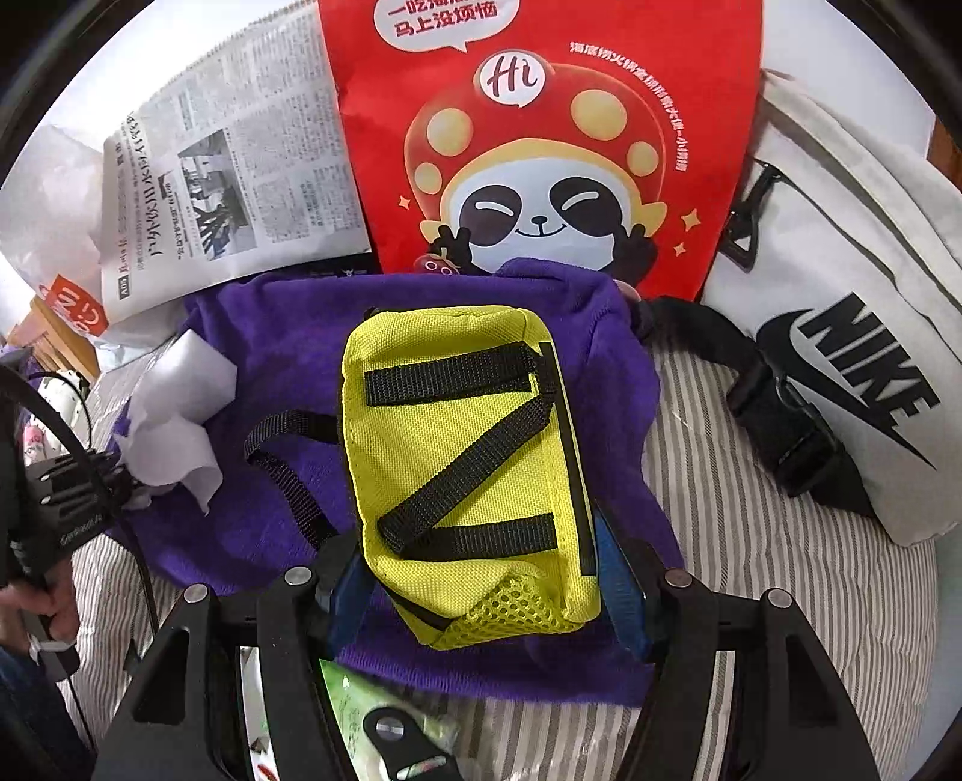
Is the yellow pouch narrow enough to be grasped by fingers that can open only to 4 cm?
(1) Yes
(2) No
=> 2
Express, in the camera's frame, the shift needed to bring the purple towel located at (x=285, y=329) to the location of the green packet located at (x=352, y=695): left/right, up/down, forward/back.
(1) 10.1 cm left; 16.9 cm up; 14.2 cm back
(2) 10.1 cm left; 16.9 cm down; 14.2 cm back
(3) 10.1 cm right; 16.9 cm down; 14.2 cm back
(4) 10.1 cm right; 16.9 cm up; 14.2 cm back
=> 3
To place the red panda bag located at (x=569, y=131) at the green packet, which direction across the image would it travel, left or right?
(1) left
(2) right
=> 1
Seen from the wrist camera, is moving the yellow pouch toward the purple towel located at (x=285, y=329) a move to the right or to the left?
(1) right
(2) left
=> 2
